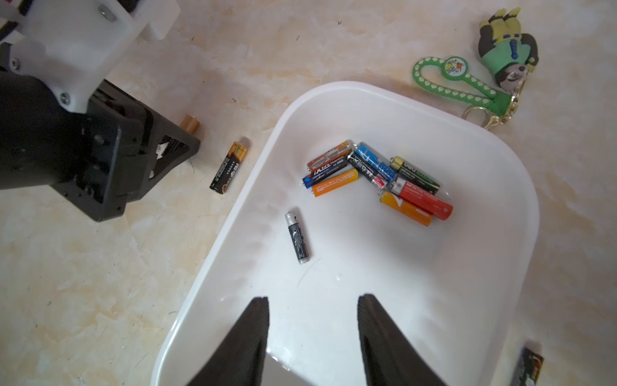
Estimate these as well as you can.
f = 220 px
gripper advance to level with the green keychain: 16.1 centimetres
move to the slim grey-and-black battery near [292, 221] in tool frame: left 1.8 centimetres, down 2.5 centimetres, forward 10.3 centimetres
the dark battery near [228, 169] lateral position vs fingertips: left 8.2 centimetres
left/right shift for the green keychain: right 17.1 centimetres
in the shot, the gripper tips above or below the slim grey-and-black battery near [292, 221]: below
